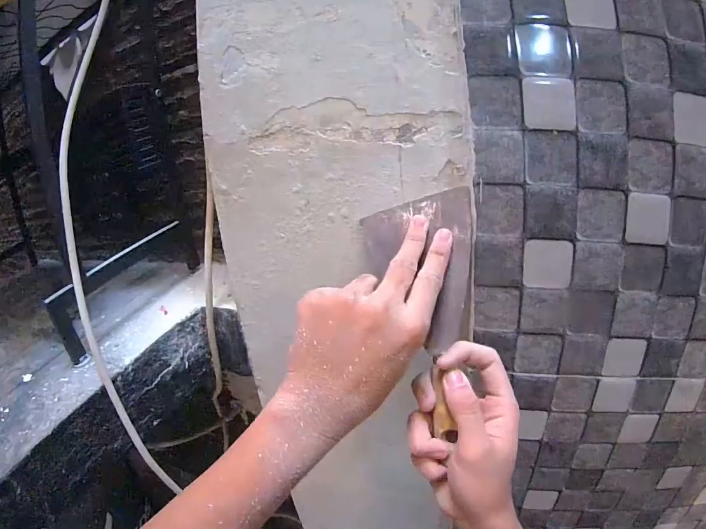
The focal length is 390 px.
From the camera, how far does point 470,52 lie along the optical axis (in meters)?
0.247

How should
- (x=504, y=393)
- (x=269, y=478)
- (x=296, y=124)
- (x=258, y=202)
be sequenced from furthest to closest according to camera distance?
1. (x=258, y=202)
2. (x=296, y=124)
3. (x=504, y=393)
4. (x=269, y=478)

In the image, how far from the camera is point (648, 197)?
0.229 m

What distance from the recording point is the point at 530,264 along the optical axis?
11.14 inches

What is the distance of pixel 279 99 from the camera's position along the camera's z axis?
0.323 meters

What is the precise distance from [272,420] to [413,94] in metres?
0.257

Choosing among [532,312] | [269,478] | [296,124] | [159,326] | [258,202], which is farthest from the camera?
[159,326]

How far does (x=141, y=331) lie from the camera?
1.335 feet

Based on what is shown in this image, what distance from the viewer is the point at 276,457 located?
0.712 ft

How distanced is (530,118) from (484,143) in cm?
4.1

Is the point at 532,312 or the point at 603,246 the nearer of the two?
the point at 603,246

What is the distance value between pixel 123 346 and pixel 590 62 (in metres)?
0.517

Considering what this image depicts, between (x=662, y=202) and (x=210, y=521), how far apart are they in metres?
0.390

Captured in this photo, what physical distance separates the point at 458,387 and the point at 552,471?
0.214m

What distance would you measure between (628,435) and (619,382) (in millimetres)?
73

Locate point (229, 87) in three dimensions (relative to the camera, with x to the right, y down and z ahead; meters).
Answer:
(-0.118, -0.171, 0.334)

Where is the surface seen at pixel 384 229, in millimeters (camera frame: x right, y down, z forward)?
(26, -29, 322)

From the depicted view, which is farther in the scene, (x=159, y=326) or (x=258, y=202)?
(x=159, y=326)

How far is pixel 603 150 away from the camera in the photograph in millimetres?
234

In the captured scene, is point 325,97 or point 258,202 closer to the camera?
point 325,97

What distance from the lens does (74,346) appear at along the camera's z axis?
1.167ft

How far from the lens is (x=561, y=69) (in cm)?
22.7

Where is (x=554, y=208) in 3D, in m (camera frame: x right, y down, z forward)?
(0.151, -0.044, 0.262)
